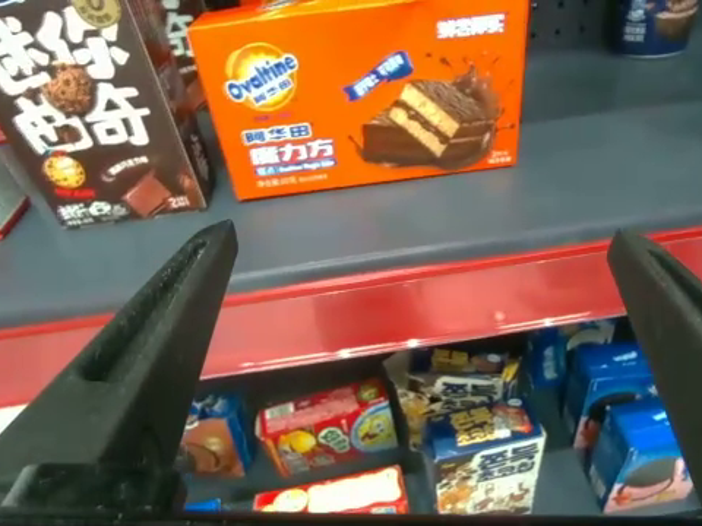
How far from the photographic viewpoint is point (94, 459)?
67mm

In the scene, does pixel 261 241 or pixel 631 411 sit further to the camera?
pixel 631 411

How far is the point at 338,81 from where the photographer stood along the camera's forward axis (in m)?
0.26

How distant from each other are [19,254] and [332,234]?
190mm

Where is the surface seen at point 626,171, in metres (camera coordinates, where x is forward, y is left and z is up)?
(0.279, -0.167, 0.055)

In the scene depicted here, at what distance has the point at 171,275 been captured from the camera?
0.10 metres

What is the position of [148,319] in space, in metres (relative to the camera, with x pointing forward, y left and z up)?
(0.094, 0.038, -0.011)

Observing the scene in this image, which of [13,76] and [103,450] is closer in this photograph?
[103,450]

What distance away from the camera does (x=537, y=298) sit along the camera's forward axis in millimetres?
236

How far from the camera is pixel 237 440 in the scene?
1.902ft

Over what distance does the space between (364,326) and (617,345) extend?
0.42 metres

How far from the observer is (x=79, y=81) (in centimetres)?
24.8

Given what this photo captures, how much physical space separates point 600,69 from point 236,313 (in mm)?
381

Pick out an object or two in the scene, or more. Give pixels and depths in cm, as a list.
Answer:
- red shelf lip (503, 292): 23.5 cm

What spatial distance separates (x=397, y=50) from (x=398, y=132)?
45mm

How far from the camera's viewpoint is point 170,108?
25.9cm

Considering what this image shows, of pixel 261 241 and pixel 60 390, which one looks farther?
pixel 261 241

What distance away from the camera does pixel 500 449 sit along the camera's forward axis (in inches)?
16.60
